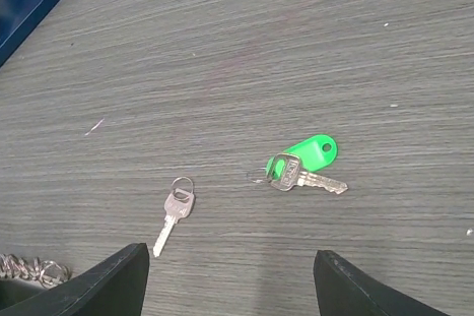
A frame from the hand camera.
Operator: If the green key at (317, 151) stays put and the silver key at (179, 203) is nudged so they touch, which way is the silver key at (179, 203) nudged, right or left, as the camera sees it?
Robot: right
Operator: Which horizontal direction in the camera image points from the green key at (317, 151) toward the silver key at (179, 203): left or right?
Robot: left
